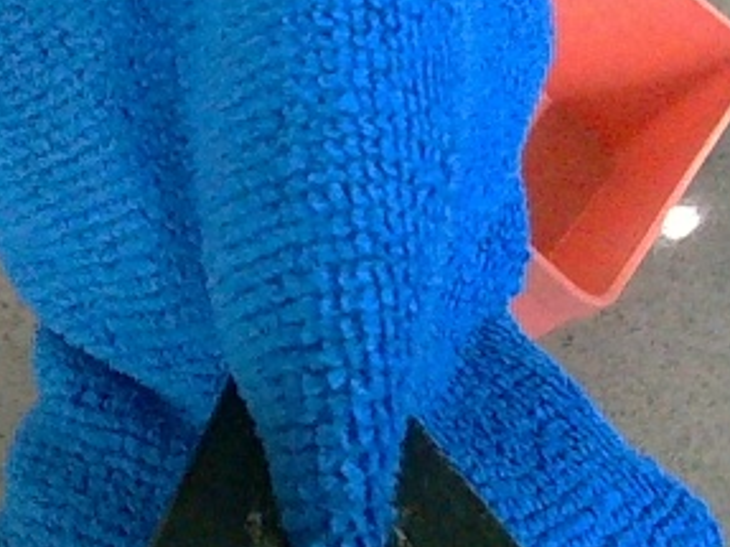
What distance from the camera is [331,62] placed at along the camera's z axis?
0.270ft

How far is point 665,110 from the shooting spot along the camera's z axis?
0.60 m

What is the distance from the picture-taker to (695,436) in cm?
54.6

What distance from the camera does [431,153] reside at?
8.5 cm

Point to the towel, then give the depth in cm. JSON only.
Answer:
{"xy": [202, 19], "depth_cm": 9.3}

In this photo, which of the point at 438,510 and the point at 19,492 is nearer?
the point at 438,510

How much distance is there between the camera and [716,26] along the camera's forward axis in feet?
1.86

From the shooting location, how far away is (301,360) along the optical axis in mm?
77

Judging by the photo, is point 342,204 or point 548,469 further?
point 548,469

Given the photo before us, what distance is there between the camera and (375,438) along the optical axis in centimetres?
7.9

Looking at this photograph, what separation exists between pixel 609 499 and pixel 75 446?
2.27 inches

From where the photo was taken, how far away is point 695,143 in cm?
52.9

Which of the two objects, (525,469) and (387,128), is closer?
(387,128)

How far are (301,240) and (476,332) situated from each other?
49mm

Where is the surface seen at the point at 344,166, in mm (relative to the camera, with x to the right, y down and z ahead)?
(-2, -8, 80)

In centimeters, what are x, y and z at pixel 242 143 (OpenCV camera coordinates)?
(-1.0, -1.1, 8.4)

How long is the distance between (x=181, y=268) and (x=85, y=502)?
0.03 metres
